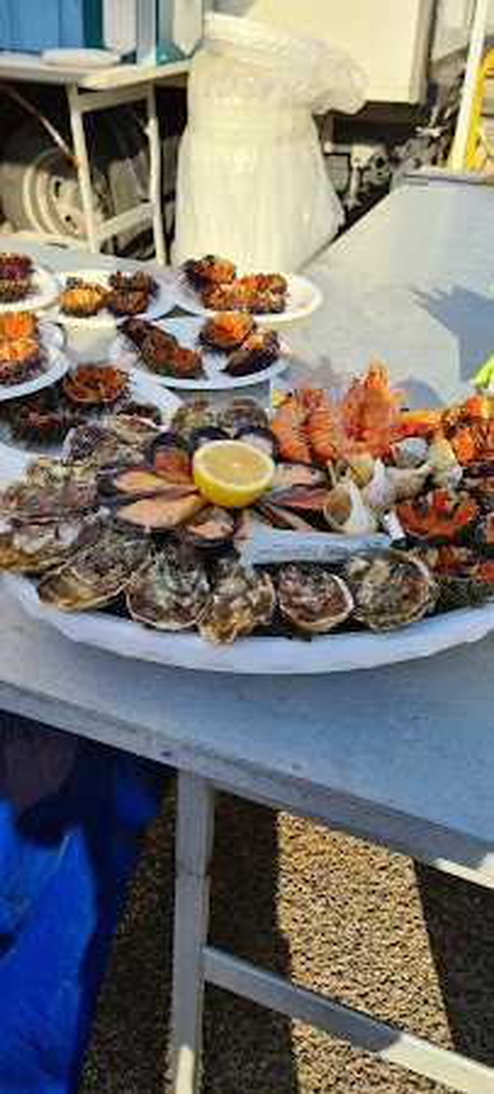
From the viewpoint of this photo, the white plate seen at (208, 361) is 1.43m away.
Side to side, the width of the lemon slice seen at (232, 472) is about 0.06m.
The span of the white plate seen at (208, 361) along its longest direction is 0.20m.
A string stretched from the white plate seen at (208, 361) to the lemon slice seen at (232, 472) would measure 0.48m.
